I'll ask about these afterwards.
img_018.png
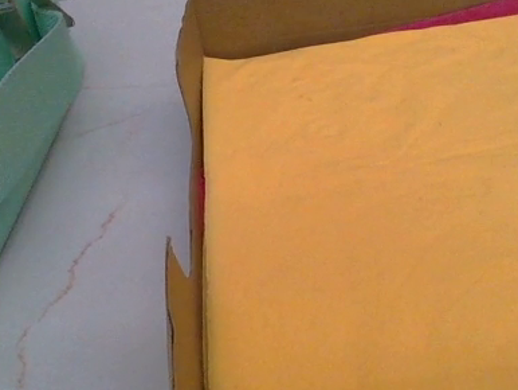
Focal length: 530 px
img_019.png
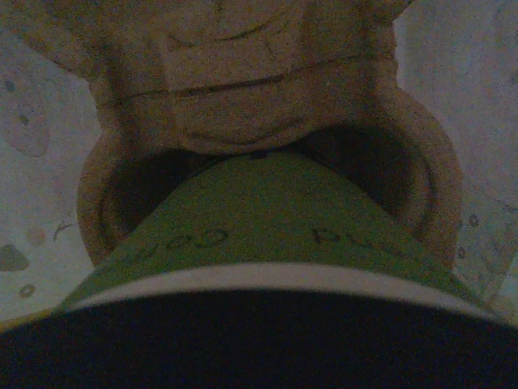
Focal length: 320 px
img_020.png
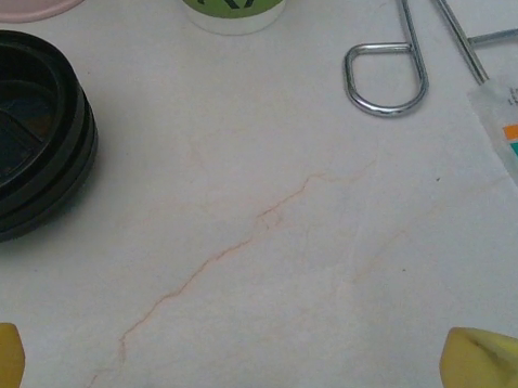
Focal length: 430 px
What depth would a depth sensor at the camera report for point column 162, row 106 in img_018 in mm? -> 283mm.
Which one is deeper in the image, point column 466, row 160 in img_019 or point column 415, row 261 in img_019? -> Point column 466, row 160 in img_019.
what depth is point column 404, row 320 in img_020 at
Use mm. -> 165mm.
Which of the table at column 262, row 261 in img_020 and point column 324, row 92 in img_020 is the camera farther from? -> Point column 324, row 92 in img_020.
